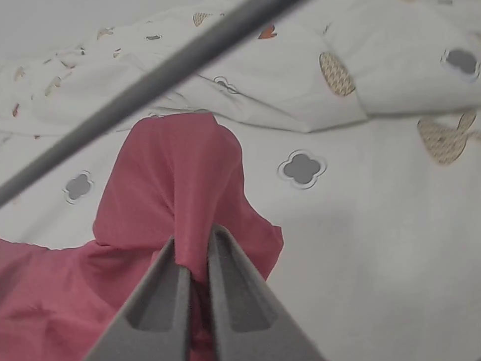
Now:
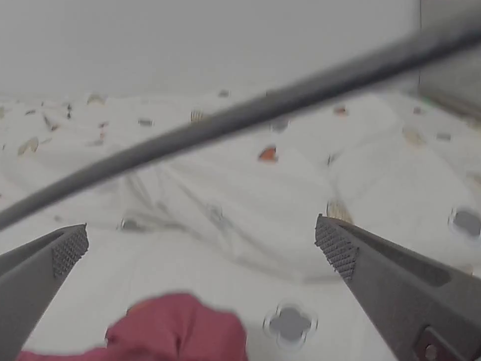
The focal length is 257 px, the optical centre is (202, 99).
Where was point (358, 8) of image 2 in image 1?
out of view
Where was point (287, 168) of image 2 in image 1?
[285, 39]
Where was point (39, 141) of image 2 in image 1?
[61, 78]
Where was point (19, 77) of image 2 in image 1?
[27, 37]
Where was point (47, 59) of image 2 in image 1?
[48, 11]
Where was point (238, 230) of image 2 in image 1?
[244, 95]
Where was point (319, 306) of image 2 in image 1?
[327, 151]
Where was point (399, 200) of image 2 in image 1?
[391, 47]
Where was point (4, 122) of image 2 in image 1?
[26, 78]
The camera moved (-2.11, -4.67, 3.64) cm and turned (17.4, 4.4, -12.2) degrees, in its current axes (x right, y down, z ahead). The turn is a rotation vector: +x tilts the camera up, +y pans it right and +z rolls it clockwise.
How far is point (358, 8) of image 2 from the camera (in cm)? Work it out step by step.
Match in image 1: out of view, so can't triangulate
Depth ≈ 74.0 cm
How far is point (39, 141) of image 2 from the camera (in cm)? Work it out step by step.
Match in image 1: (61, 78)
Lens distortion: too large to triangulate
Depth ≈ 48.6 cm
